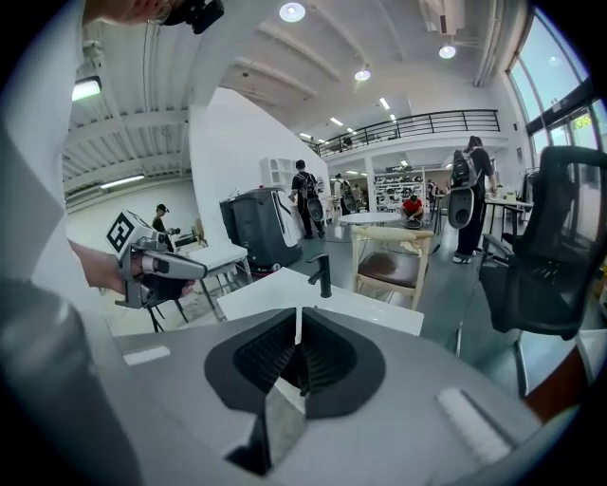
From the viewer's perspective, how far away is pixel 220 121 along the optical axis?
2099 millimetres

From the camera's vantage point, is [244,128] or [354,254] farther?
[244,128]

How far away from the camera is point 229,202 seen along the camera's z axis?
1866 millimetres

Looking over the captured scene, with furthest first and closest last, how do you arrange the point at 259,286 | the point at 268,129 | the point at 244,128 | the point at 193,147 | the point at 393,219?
the point at 268,129, the point at 244,128, the point at 193,147, the point at 393,219, the point at 259,286

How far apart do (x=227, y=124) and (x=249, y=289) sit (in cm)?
317.5

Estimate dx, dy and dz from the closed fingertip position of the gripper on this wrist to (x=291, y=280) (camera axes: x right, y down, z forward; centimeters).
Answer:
(-3.7, 16.3, 61.7)

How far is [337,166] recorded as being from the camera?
5.559 metres

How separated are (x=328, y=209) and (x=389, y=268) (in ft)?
12.967

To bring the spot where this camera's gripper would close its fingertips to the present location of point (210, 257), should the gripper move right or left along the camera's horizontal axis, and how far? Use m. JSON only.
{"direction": "left", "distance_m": 0.848}

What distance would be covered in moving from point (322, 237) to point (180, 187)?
4254mm

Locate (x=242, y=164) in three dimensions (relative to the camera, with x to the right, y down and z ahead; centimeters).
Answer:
(-116.9, -150.2, 261.3)

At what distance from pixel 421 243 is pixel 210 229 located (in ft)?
7.178

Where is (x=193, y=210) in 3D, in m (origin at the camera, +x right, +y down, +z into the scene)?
(-3.091, -0.831, 3.596)

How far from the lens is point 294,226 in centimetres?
209.4

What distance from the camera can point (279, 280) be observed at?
2.433 ft

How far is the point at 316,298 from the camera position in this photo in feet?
1.858

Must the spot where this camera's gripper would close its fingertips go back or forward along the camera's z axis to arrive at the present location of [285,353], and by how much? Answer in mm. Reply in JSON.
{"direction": "back", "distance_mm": 20}

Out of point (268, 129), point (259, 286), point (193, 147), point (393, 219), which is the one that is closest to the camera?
point (259, 286)

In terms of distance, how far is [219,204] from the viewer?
1811 millimetres

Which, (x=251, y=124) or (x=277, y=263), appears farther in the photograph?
(x=251, y=124)

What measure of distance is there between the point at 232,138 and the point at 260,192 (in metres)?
1.841

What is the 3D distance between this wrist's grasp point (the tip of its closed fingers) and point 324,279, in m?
0.451

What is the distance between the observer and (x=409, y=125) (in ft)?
11.472

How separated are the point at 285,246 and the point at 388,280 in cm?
145.3

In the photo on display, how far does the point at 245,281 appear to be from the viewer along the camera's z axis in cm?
184.0

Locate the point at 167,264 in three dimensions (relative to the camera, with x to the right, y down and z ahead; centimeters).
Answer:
(-19.7, 3.8, 16.7)

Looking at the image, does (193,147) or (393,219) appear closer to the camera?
(393,219)
